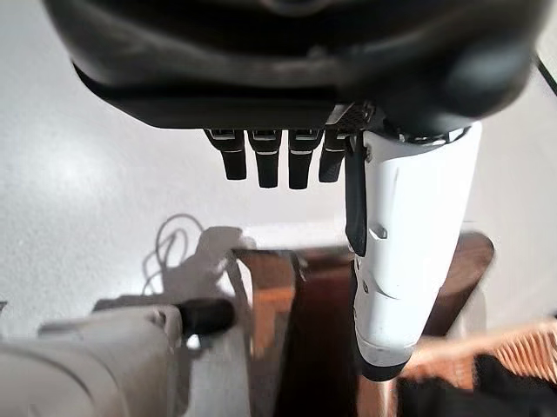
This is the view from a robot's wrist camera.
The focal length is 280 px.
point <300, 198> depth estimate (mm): 702
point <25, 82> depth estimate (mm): 578
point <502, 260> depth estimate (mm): 857
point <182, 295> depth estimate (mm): 550
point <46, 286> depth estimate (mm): 490
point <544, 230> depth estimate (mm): 954
